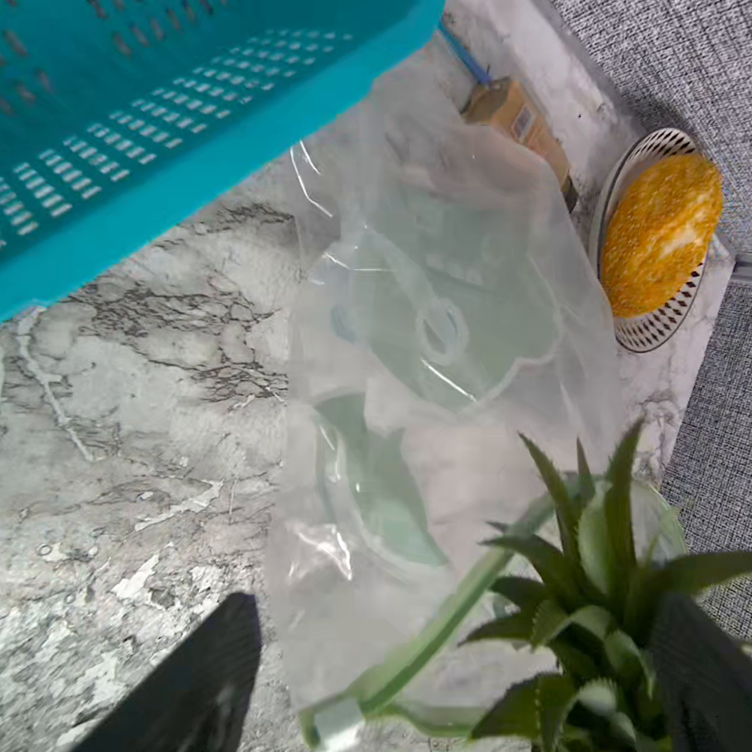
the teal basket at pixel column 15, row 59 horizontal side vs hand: left
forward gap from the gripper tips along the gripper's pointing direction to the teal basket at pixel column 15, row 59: 6.9 in
